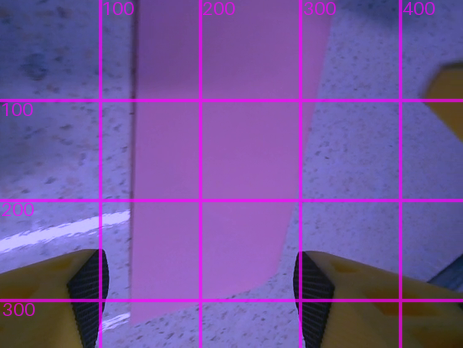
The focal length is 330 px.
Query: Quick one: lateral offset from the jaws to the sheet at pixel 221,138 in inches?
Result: 0.4 inches right
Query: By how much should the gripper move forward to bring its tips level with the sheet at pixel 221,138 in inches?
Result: 3.1 inches
